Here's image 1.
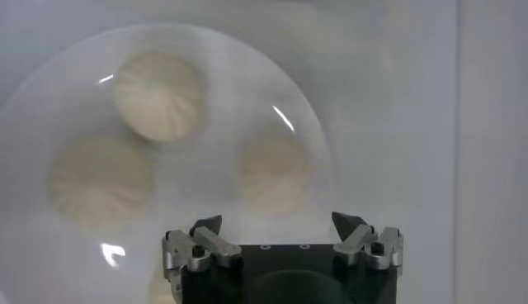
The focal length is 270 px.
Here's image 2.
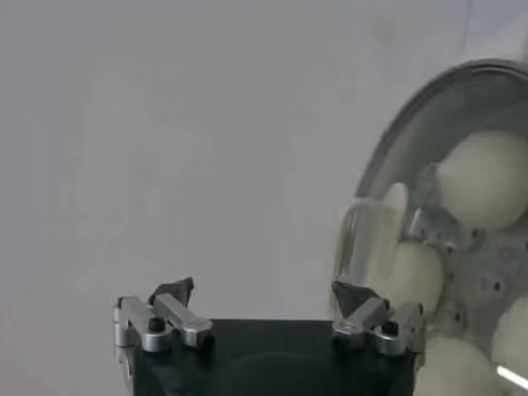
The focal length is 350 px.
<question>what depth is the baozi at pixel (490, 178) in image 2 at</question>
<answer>I'd estimate 11.5 in.</answer>
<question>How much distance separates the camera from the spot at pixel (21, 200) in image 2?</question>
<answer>Depth: 21.5 in.</answer>
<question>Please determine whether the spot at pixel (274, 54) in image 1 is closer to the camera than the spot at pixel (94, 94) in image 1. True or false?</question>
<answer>False.</answer>
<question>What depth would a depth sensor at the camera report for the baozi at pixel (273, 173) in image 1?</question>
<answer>Estimated at 12.1 in.</answer>
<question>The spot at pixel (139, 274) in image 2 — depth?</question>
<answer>That's 22.3 in.</answer>
